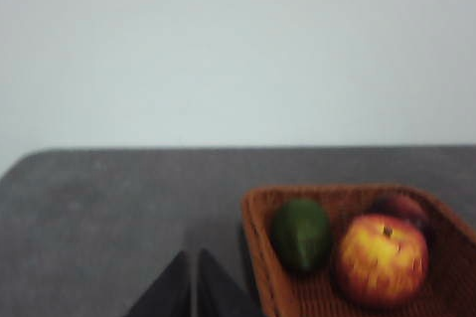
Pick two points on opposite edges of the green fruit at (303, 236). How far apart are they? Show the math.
Real size ≈ 6.8 cm
Endpoints: (286, 202), (319, 268)
Size in the image = √((319 - 286)² + (268 - 202)²) = 74 px
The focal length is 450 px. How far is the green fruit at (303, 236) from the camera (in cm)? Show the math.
Depth = focal length × real size / size in the image = 450 × 6.8 / 74 = 41.4 cm
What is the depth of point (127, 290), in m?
0.414
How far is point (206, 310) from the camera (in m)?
0.098
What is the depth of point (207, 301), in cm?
9.7
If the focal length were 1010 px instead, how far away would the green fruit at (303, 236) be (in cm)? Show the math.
Depth = focal length × real size / size in the image = 1010 × 6.8 / 74 = 92.8 cm
